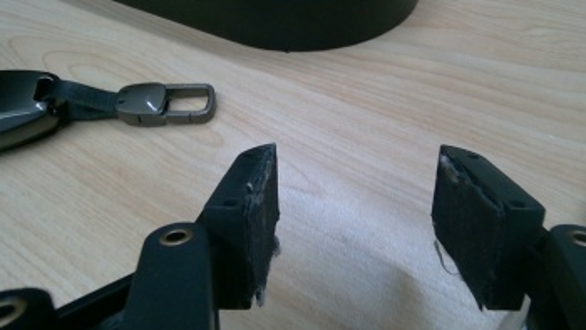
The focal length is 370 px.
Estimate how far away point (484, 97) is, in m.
0.171
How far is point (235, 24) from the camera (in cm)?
18.8
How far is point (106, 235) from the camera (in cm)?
12.9
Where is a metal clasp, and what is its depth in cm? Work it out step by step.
Position in the image: (144, 99)
Edges: (116, 104), (215, 104)
Span in pixels = 215 − 116 = 99 px
Physical span ≈ 4.1 cm
Distance from the camera = focal length × physical span ÷ span in pixels = 370 × 4.1 ÷ 99 = 15.3 cm
